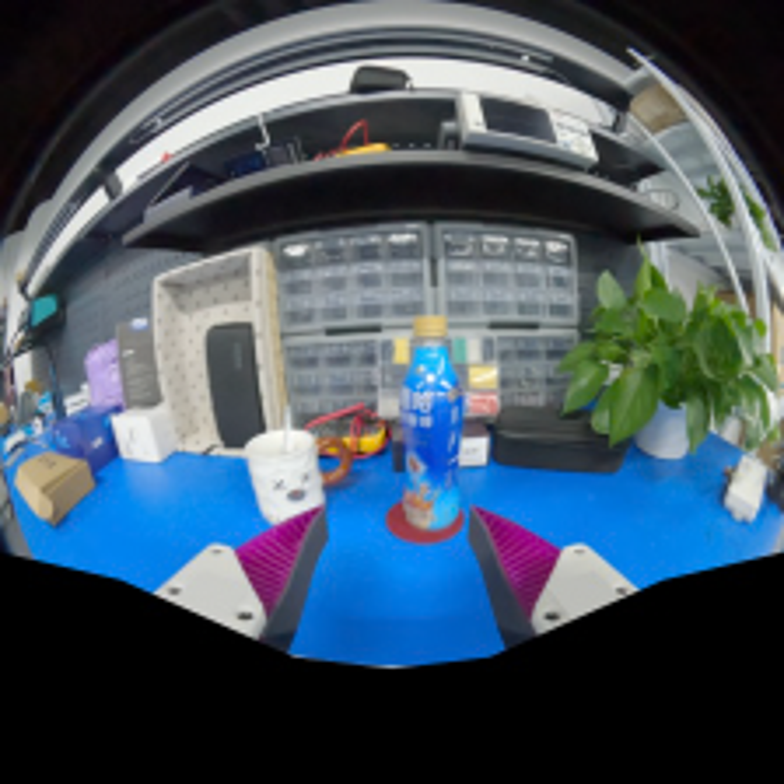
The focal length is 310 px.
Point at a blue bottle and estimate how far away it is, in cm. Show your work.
Position in the image: (432, 397)
Edge pixels: (404, 423), (460, 423)
Apparent size = 460 - 404 = 56 px
Real size: about 5.2 cm
Distance = focal length * real size / apparent size = 310 * 5.2 / 56 = 28.8 cm
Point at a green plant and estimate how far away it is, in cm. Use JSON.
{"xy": [638, 334], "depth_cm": 31.9}
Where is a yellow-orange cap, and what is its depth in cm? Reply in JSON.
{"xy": [421, 323], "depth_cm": 26.6}
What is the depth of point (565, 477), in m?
0.37
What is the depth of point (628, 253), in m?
0.59
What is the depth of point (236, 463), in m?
0.46
